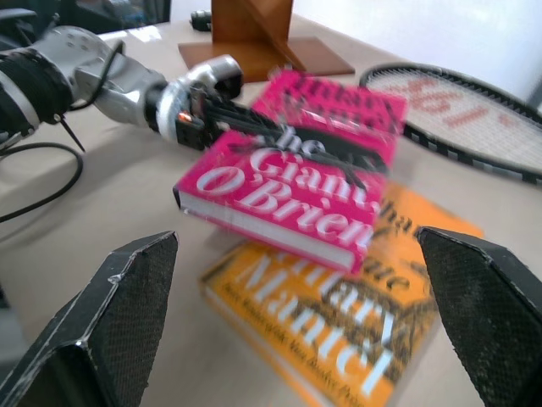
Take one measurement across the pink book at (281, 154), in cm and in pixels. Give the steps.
Real size ≈ 14.1 cm
Opposite edges: (223, 135), (383, 189)
Apparent size = √((383 - 223)² + (189 - 135)²) = 169 px
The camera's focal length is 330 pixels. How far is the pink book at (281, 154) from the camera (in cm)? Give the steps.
Depth = focal length · real size / apparent size = 330 · 14.1 / 169 = 27.5 cm
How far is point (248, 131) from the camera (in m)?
0.29
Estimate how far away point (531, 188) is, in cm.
39.3
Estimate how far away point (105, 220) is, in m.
0.31
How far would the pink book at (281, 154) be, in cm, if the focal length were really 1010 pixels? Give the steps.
Depth = focal length · real size / apparent size = 1010 · 14.1 / 169 = 84.3 cm
